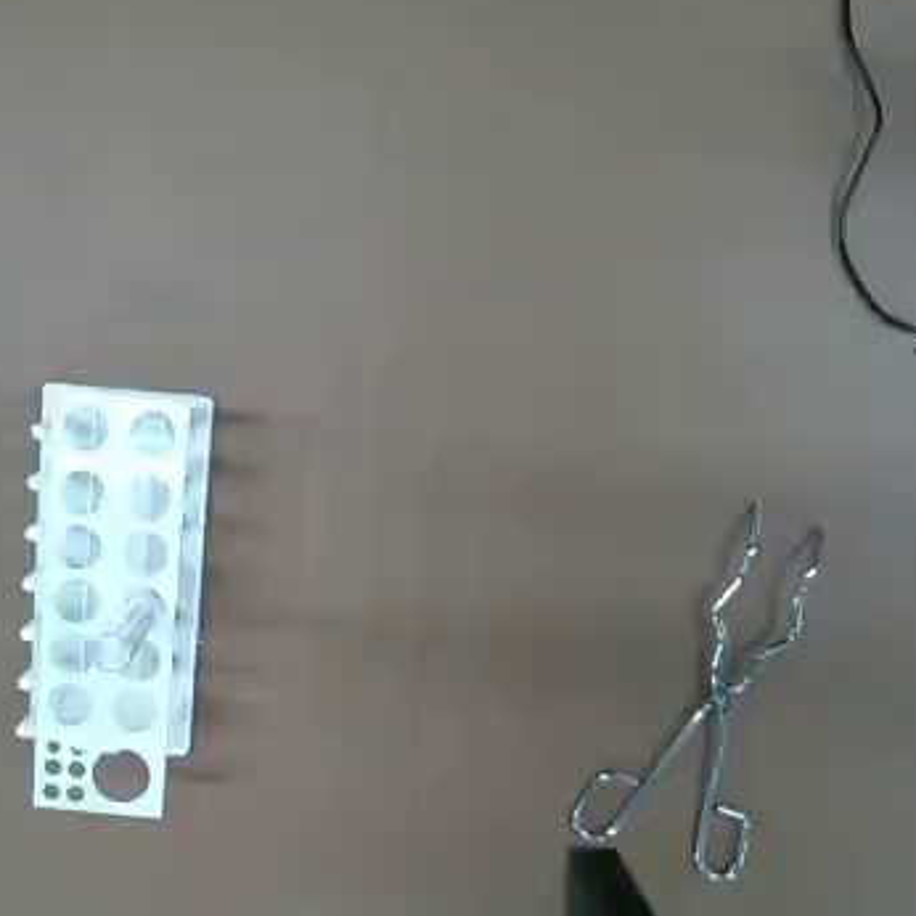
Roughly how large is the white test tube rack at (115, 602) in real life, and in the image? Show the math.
Real size ≈ 22.5 cm
Edges: (100, 813), (125, 390)
Size in the image = √((125 − 100)² + (813 − 390)²) = 424 px
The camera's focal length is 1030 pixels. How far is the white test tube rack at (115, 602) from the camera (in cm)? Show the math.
Distance = focal length × real size / size in the image = 1030 × 22.5 / 424 = 54.7 cm
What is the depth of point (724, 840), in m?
0.639
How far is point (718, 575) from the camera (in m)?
0.614
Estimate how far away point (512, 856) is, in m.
0.645
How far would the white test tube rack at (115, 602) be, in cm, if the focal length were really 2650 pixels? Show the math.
Distance = focal length × real size / size in the image = 2650 × 22.5 / 424 = 140.6 cm
